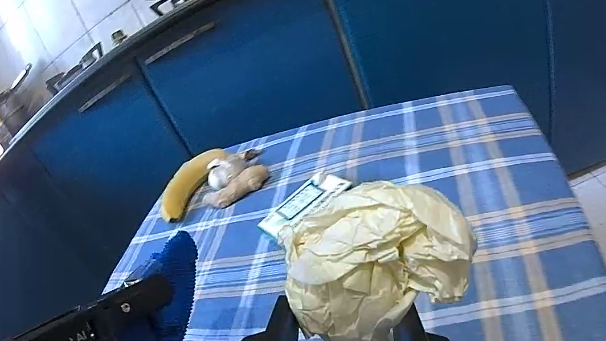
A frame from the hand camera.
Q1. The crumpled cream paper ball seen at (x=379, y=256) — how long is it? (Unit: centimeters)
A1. Roughly 5.9 centimeters.

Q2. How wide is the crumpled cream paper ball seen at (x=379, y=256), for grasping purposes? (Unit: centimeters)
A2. Roughly 4.1 centimeters.

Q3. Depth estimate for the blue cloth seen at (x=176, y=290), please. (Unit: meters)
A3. Roughly 0.192 meters.

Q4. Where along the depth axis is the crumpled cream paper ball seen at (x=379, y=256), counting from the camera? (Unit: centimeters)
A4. Roughly 9.5 centimeters.

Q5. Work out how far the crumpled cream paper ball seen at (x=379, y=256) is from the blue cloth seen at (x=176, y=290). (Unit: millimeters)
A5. Roughly 152 millimeters.

